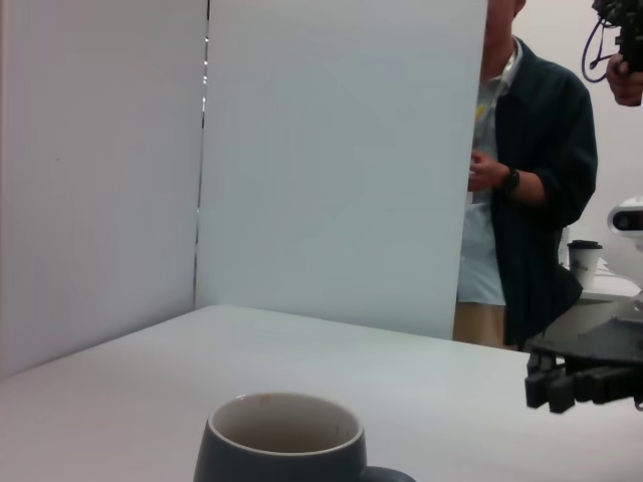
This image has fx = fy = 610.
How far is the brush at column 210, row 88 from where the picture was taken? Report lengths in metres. Not in view.
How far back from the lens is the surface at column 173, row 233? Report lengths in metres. Approx. 0.918 m.
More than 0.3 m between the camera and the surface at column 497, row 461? Yes.
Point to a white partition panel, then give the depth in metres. column 342, row 152, 0.934 m
